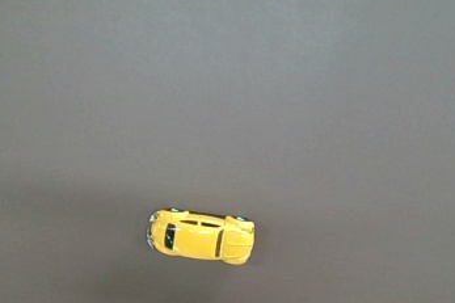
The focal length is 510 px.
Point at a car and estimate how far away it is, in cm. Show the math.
Location: (201, 238)
Endpoints: (149, 228), (254, 243)
Apparent size = sqrt((254 - 149)^2 + (243 - 228)^2) = 106 px
Physical size ≈ 10.8 cm
Distance = focal length * physical size / apparent size = 510 * 10.8 / 106 = 52.0 cm
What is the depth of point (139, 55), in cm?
49.6
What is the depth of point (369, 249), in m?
0.543
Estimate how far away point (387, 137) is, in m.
0.514
